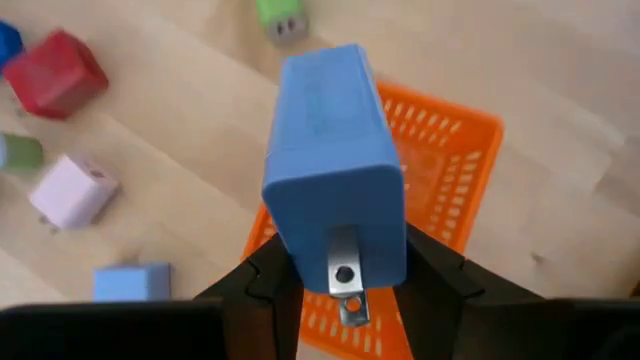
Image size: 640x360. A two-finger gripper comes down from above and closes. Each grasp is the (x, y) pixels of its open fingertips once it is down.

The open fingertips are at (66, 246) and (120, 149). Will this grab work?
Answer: Yes

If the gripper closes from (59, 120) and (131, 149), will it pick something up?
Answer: No

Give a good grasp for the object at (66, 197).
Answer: [[51, 234], [119, 147]]

